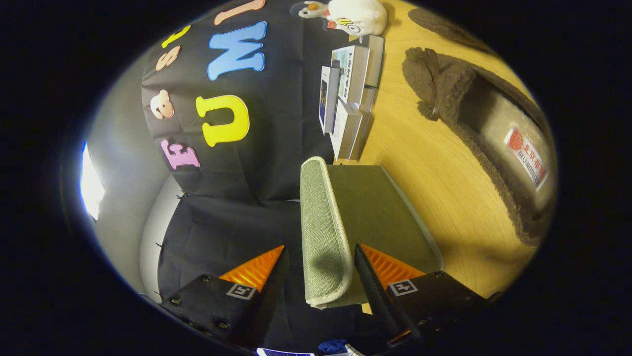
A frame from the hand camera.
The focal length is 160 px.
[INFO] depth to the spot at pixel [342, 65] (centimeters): 30.6
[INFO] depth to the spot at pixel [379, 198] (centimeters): 24.4
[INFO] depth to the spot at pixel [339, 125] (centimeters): 40.0
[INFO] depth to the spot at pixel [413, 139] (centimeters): 22.5
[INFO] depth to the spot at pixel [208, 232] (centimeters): 82.3
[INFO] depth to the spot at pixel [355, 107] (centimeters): 34.0
